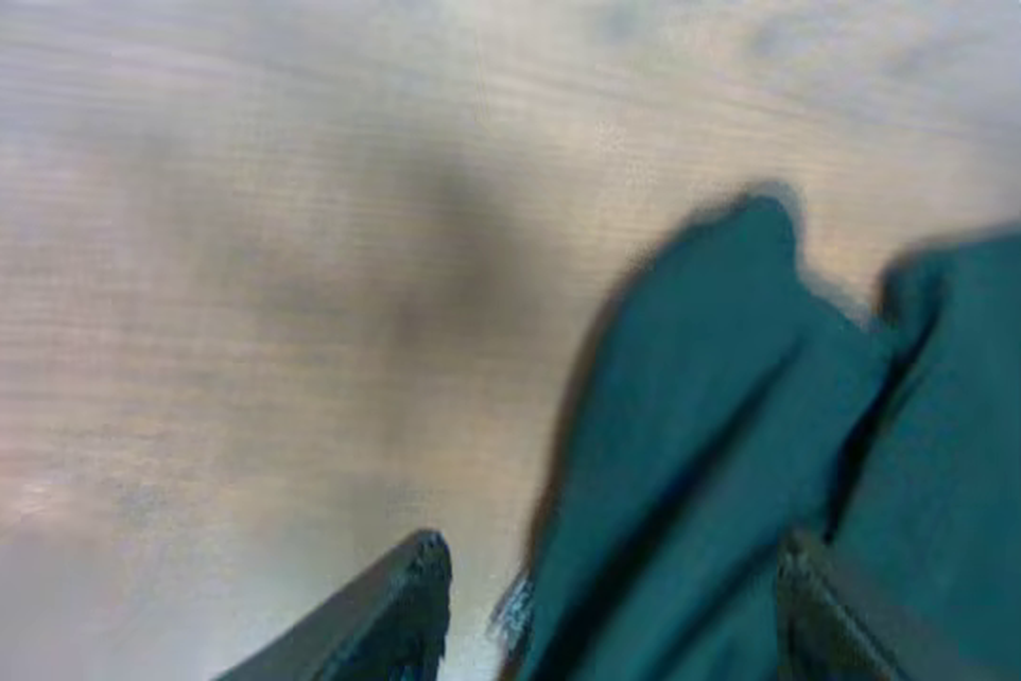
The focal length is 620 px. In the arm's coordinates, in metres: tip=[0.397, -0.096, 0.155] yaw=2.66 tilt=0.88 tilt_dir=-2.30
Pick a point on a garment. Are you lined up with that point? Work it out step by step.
Garment: at (938, 436)
Where the gripper would land if it went straight down: (477, 578)
Offset right in the image ≈ 0.236 m
Offset up in the image ≈ 0.074 m
Image right, in the arm's axes = (cos(yaw), sin(yaw)) = (cos(2.66), sin(2.66)) = (-0.886, 0.463)
Image up, in the arm's axes = (-sin(yaw), cos(yaw)) = (-0.463, -0.886)
Move = offset right × image right + offset up × image up = 0.236 × (-0.886, 0.463) + 0.074 × (-0.463, -0.886) = (-0.243, 0.044) m
New position = tip + move = (0.397, -0.096) + (-0.243, 0.044) = (0.154, -0.052) m
Length of the move = √((-0.243)² + 0.044²) = 0.247 m
Lined up (within 0.02 m)? 0.247 ≥ 0.02, so no
